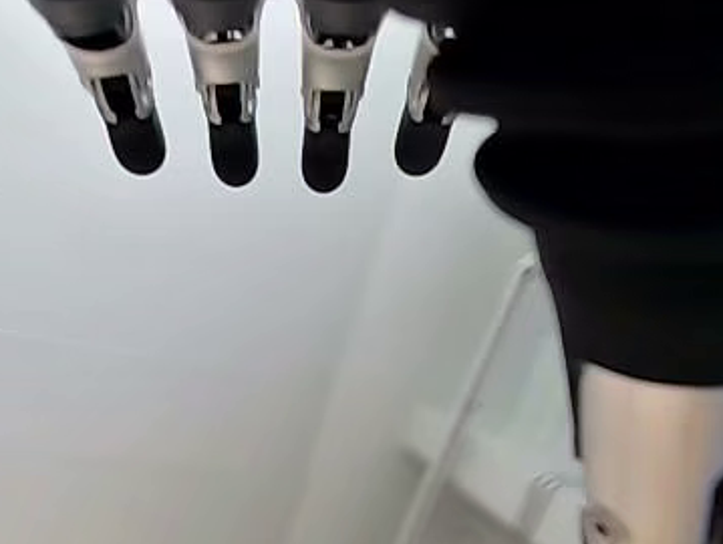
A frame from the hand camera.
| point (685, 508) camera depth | 83 millimetres |
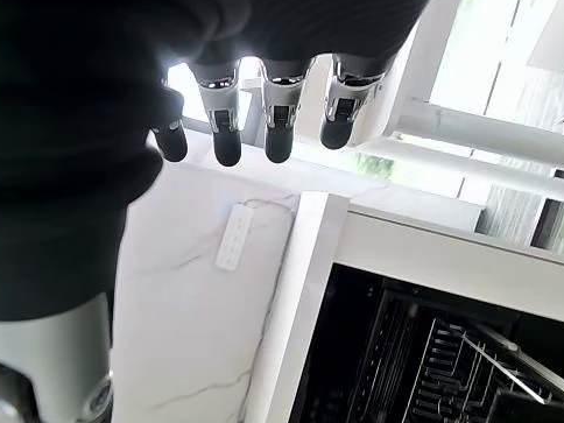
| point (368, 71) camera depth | 120 millimetres |
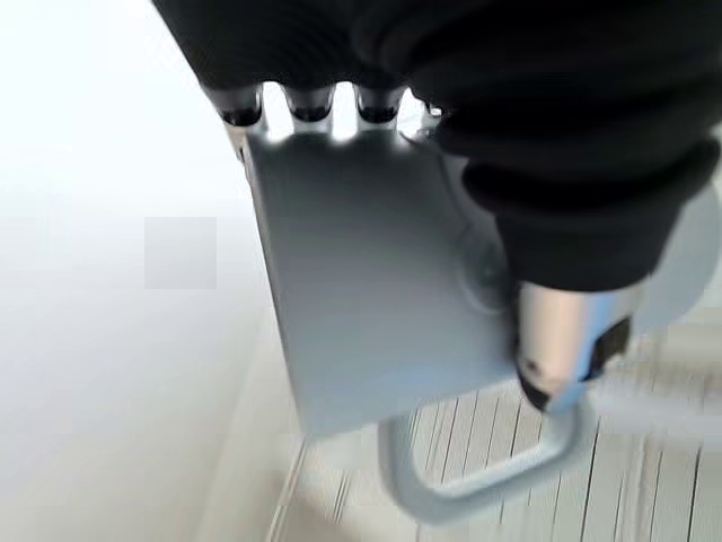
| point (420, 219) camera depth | 82 millimetres |
